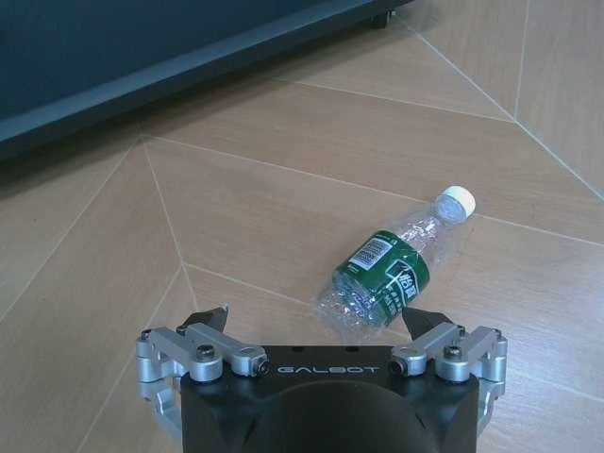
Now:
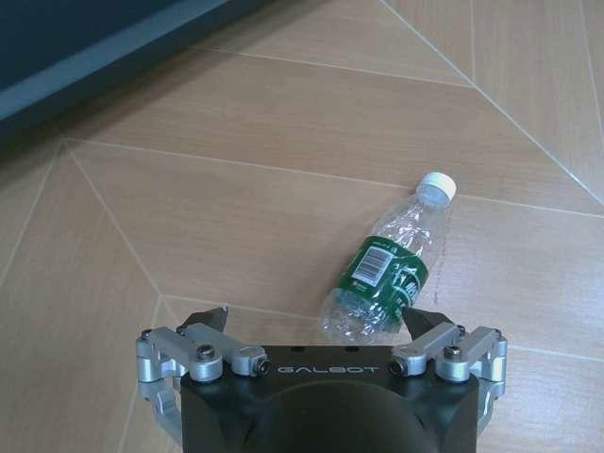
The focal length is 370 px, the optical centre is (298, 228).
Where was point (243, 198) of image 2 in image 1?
[273, 195]
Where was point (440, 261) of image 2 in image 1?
[452, 275]
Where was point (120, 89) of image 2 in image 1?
[193, 102]
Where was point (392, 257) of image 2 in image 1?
[390, 248]
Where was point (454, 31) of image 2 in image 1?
[500, 74]
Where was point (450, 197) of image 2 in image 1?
[468, 212]
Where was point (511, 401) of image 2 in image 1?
[514, 432]
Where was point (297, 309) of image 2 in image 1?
[300, 295]
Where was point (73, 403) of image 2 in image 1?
[90, 339]
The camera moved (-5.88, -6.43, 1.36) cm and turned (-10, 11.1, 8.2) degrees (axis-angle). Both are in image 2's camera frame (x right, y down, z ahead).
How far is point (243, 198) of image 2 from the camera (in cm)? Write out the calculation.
In image 1: (273, 195)
Lens distortion: small
Corrected for the turn = (273, 195) rotated by (10, -11.1, -8.2) degrees = (188, 135)
Disparity in y = 135 - 198 = -63 px
Pixels from centre = 135 - 228 = -93 px
Depth = (focal length * move down - pixels from centre * move ahead) / disparity = (370 * (-6.43) - (-93) * 1.36) / (-63) = (-2379.1 - (-126.48)) / (-63) = -2252.62 / (-63) = 35.8 cm
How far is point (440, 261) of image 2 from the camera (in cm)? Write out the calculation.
In image 1: (452, 275)
Lens distortion: small
Corrected for the turn = (452, 275) rotated by (10, -11.1, -8.2) degrees = (373, 193)
Disparity in y = 193 - 261 = -68 px
Pixels from centre = 193 - 228 = -35 px
Depth = (focal length * move down - pixels from centre * move ahead) / disparity = (370 * (-6.43) - (-35) * 1.36) / (-68) = (-2379.1 - (-47.6)) / (-68) = -2331.5 / (-68) = 34.3 cm
